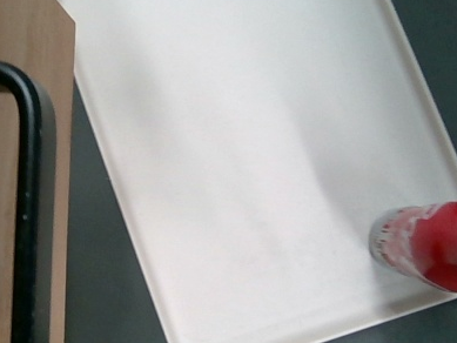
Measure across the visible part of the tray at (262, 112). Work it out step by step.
Actual size ≈ 27.5 cm
Edge pixels: (112, 179), (420, 71)
Size in pixels = sqrt((420 - 112)^2 + (179 - 71)^2) = 326 px
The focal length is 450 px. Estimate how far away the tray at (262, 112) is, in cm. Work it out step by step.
Distance from the camera = focal length * actual size / size in pixels = 450 * 27.5 / 326 = 38.0 cm
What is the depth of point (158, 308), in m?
0.392
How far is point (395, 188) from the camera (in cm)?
37.0
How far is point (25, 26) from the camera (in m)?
0.191
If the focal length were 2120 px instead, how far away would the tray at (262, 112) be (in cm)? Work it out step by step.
Distance from the camera = focal length * actual size / size in pixels = 2120 * 27.5 / 326 = 178.8 cm
